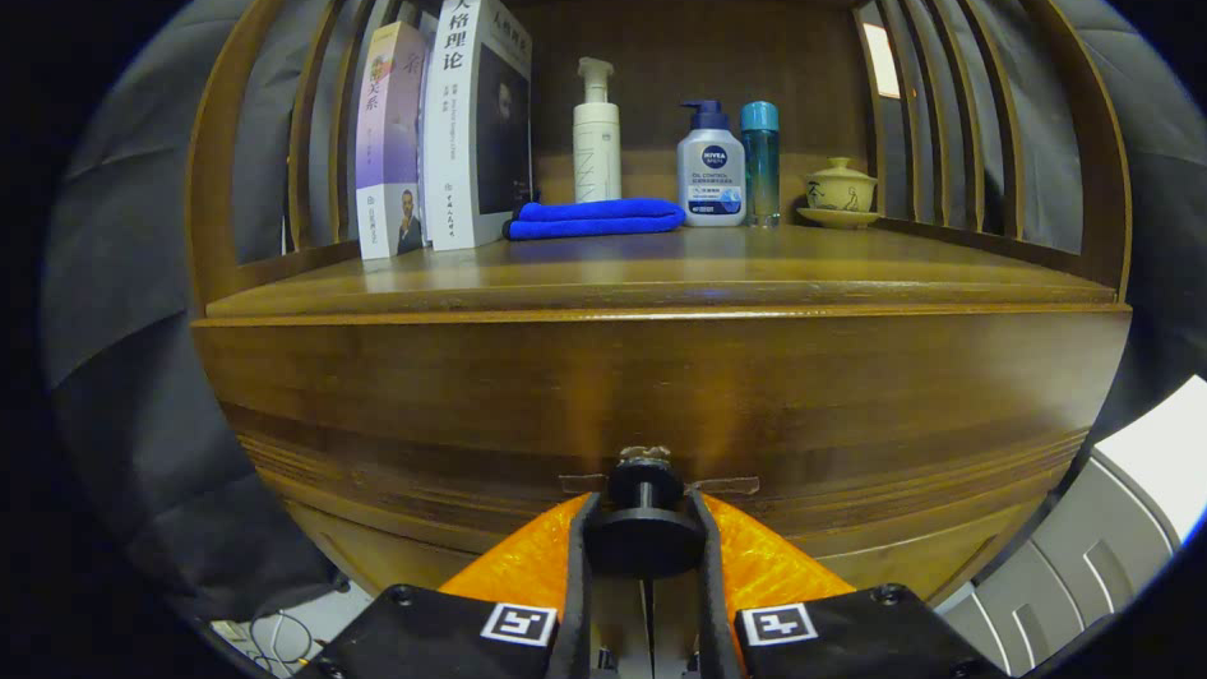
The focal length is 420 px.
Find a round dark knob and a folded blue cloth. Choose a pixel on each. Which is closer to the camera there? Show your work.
Round dark knob: at (643, 535), depth ≈ 11.1 cm
Folded blue cloth: at (595, 218), depth ≈ 31.0 cm
Compare the depths: 11.1 < 31.0
Answer: round dark knob
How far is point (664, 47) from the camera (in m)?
0.379
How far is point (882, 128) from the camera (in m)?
0.377
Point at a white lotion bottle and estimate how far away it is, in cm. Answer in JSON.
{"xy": [711, 171], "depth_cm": 33.8}
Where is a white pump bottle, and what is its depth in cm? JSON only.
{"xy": [596, 133], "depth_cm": 32.8}
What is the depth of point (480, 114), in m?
0.255
